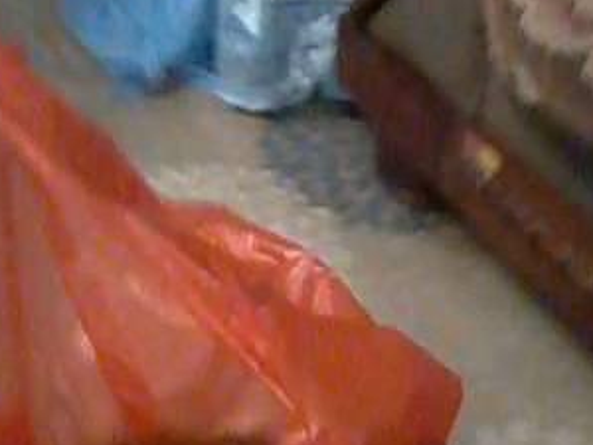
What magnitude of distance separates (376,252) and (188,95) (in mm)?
406

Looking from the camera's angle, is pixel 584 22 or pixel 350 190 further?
pixel 350 190

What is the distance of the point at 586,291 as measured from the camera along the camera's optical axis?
0.642m

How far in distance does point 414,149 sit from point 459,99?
0.304 ft

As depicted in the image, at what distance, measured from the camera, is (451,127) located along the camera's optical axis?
2.553 ft

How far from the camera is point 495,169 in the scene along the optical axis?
2.380 feet

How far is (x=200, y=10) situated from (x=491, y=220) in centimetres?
54.1

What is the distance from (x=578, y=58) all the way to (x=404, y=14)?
33.6 cm

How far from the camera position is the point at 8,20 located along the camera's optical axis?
47.34 inches

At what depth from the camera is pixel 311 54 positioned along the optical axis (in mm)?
1007

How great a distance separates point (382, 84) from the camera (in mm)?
877

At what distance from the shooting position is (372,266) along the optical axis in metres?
0.843

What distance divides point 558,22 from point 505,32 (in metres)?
0.065

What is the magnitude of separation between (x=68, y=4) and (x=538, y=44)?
85.8 centimetres

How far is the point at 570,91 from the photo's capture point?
532mm

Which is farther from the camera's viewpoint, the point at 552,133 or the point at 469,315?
the point at 469,315

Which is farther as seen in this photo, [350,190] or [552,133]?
[350,190]

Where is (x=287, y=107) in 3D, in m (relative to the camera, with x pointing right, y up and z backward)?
(-0.012, 0.143, -1.092)

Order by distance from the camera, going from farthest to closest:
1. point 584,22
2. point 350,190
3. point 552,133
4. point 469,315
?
point 350,190, point 469,315, point 552,133, point 584,22

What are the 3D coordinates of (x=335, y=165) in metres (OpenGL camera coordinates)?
(0.061, 0.065, -0.990)

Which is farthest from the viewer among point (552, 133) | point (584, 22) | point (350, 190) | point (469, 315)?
point (350, 190)

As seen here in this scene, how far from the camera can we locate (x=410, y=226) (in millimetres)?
903

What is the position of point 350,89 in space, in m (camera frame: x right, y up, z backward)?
(0.081, 0.144, -0.941)
